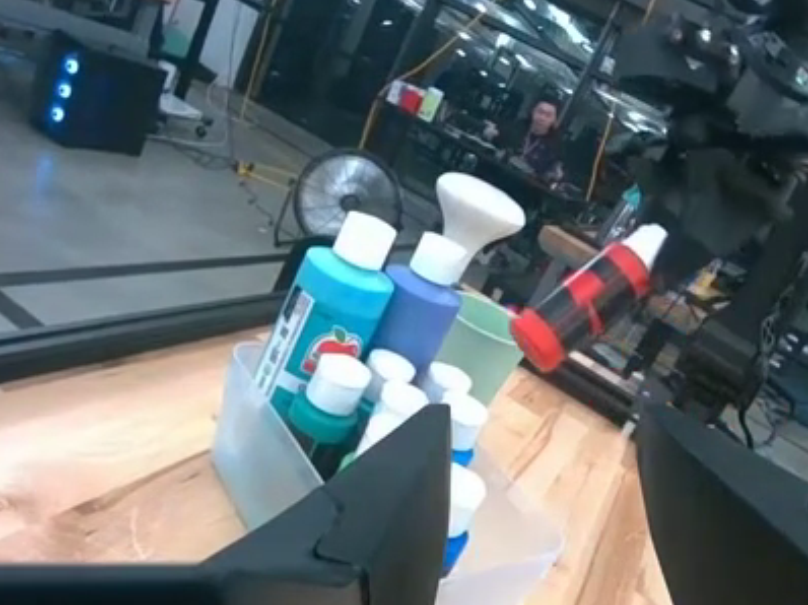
Input: State whether the gripper appears to the left or right of the bottle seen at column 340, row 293 in the photo.
Output: right
Input: Camera directions only: what left/right, up/down and forward/back move takes the bottle seen at column 340, row 293 to the cap seen at column 366, row 236?
Output: 0.5 inches right, then 1.2 inches up, then 0.3 inches forward
